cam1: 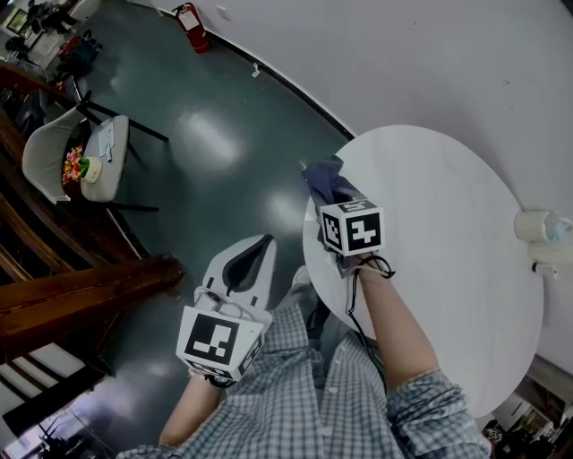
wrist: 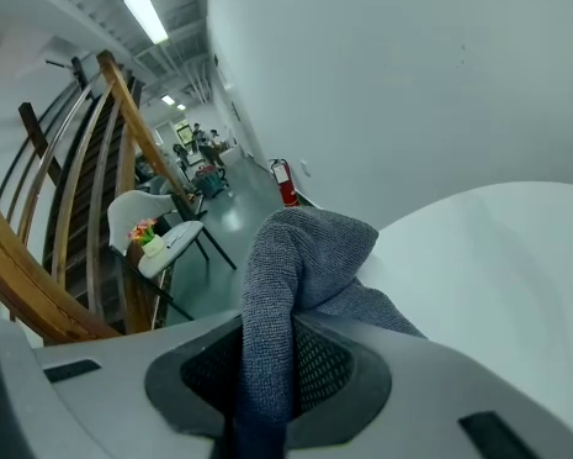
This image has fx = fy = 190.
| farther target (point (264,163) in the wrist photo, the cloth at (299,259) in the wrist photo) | point (264,163) in the wrist photo |
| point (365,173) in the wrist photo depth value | 666 millimetres |
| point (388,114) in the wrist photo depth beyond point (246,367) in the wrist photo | 338 millimetres |
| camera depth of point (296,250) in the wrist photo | 103 millimetres |
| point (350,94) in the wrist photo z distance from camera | 501 millimetres |
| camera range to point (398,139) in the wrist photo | 441 millimetres |
